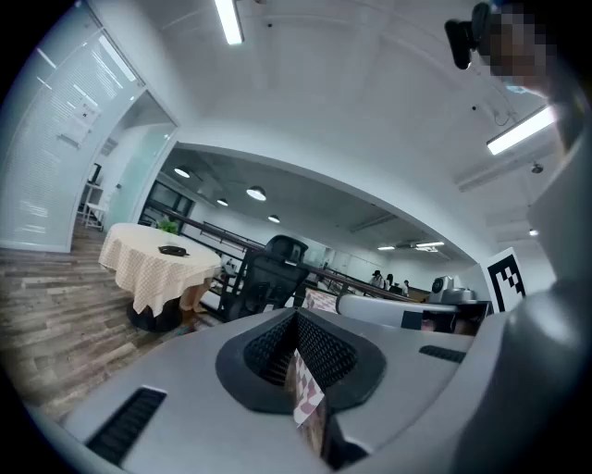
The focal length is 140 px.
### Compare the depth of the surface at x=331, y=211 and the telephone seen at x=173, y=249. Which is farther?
That's the surface at x=331, y=211.

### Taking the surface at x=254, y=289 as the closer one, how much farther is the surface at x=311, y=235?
by 5.90m

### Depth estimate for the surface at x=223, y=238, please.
It's roughly 1.62m from the lens.

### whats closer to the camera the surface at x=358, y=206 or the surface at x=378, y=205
The surface at x=378, y=205 is in front.

